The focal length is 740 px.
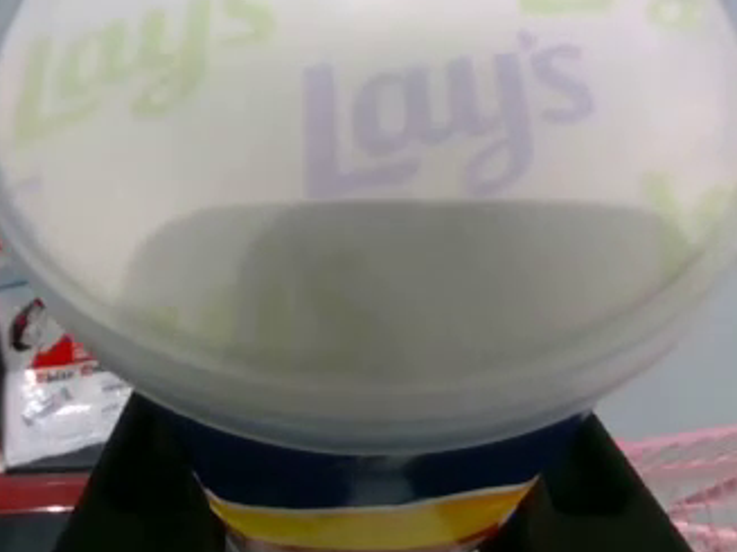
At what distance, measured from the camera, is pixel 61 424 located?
2.120 feet

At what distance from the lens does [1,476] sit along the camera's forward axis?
24.64 inches

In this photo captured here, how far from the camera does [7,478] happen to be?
0.628 meters

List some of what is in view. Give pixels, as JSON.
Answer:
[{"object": "held chip can", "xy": [375, 158]}]

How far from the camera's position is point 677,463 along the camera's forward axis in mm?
631

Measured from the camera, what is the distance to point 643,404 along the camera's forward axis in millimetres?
1499

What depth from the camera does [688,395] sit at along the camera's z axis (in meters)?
1.543

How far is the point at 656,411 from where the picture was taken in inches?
59.22
